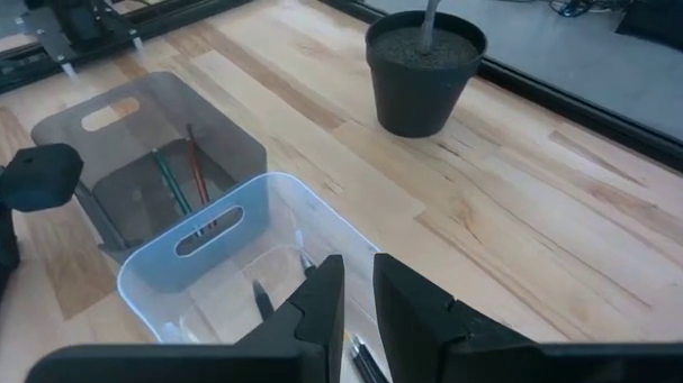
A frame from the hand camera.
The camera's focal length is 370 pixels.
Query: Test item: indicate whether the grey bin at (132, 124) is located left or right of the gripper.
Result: left
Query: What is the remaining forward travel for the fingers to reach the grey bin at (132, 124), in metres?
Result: 0.299 metres
